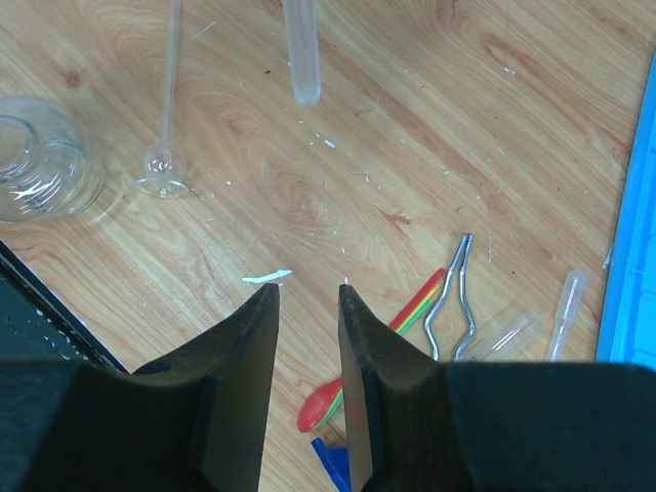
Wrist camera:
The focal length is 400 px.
[request] how far forward must the claw go to be level with the small plastic pipette at 305,79
[reply] Around 20.6 cm
[request] what sideways move puts the gripper in line with the small plastic pipette at 305,79?
[reply] Left by 0.8 cm
